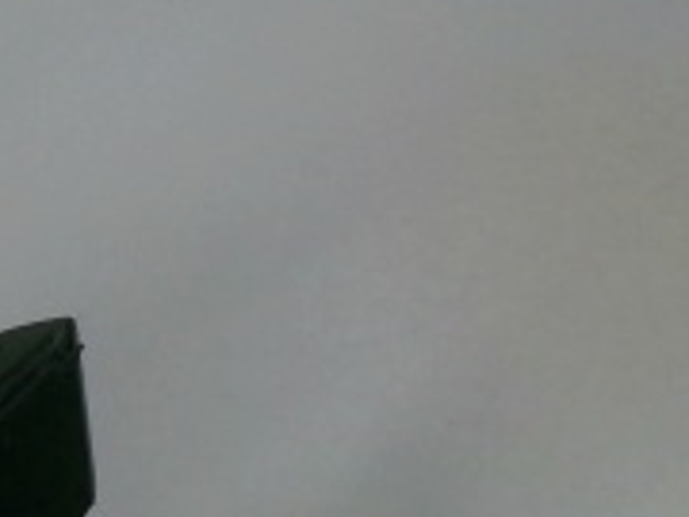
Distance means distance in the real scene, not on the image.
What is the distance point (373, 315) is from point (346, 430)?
3.4 cm

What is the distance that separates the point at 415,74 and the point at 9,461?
0.223m

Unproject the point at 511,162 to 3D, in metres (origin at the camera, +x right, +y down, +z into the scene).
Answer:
(0.050, -0.028, 0.248)

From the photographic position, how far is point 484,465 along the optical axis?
176mm

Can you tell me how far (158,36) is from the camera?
0.281m

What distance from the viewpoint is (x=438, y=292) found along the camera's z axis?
21.0cm

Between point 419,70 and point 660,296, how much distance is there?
11.2 cm

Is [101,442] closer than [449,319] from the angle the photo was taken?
Yes

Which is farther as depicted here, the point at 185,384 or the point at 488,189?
the point at 488,189

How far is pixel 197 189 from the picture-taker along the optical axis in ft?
0.756

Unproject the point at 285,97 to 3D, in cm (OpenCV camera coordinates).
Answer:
(-1.8, -5.0, 26.3)

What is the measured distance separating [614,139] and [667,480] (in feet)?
0.396

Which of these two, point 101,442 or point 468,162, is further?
point 468,162

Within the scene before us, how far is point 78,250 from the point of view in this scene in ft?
0.697

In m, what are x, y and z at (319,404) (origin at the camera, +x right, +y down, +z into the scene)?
(-0.005, 0.033, 0.184)

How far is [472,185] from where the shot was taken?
240 millimetres

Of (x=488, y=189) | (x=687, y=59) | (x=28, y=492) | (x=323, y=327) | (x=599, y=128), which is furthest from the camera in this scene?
(x=687, y=59)

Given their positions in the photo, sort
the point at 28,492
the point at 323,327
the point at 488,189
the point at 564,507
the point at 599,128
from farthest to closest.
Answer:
1. the point at 599,128
2. the point at 488,189
3. the point at 323,327
4. the point at 564,507
5. the point at 28,492

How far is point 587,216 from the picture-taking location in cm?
23.4

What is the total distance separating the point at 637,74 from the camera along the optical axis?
28.6 cm

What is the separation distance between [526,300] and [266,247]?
0.225 ft

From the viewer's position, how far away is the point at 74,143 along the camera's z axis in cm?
24.0

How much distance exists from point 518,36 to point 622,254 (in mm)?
108
